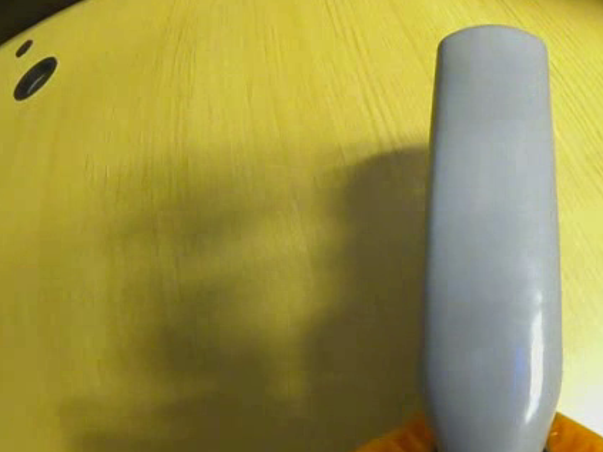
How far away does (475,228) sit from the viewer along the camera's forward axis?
105mm

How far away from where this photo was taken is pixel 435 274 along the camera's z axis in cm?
10.8

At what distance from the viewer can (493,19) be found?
0.22m

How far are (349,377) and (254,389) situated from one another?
0.04 meters

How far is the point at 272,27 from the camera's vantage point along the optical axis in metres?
0.26

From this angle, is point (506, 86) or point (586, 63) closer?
point (506, 86)

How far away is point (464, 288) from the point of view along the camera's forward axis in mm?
102

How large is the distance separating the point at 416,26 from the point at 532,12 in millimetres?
71

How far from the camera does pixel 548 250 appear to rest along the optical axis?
0.328ft

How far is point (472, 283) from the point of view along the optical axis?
0.10 meters

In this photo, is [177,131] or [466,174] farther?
[177,131]

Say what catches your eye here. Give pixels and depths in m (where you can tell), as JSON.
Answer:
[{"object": "yellow desktop", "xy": [180, 228]}, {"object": "grey broom", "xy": [493, 257], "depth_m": 0.101}]

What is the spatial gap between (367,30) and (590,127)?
0.14 metres

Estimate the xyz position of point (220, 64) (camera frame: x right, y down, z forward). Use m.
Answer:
(-0.055, -0.104, 0.257)

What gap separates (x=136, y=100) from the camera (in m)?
0.27

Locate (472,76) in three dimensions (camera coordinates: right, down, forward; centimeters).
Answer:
(4.7, -5.0, 12.0)

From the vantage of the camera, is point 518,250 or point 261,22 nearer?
point 518,250

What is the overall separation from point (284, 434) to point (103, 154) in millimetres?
199
